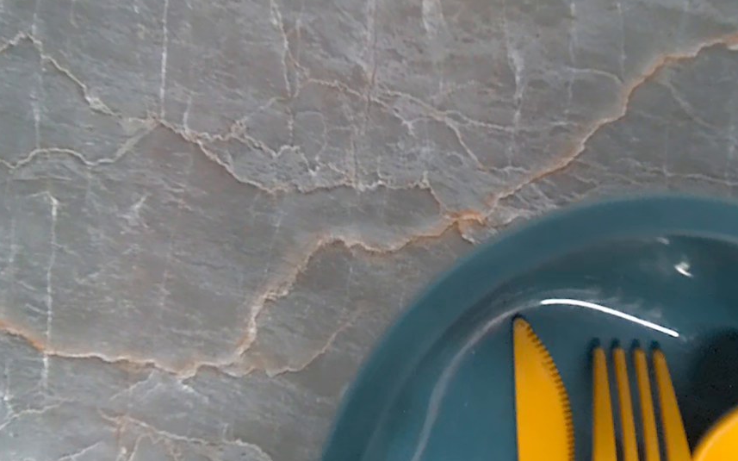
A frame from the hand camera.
Operator: Check which of the surface at (67, 382) and the surface at (724, 410) is farther from the camera.
Robot: the surface at (67, 382)
Operator: Camera-to-surface at (635, 121) range? No need to be exact.
Robot: ~0.14 metres
Operator: Is it the case that the surface at (85, 127) is closer to the camera than the surface at (588, 281)? (Y/N)
Robot: N
Operator: is the camera less than 0.3 metres away from the surface at (598, 90)
(Y/N)
Robot: Y
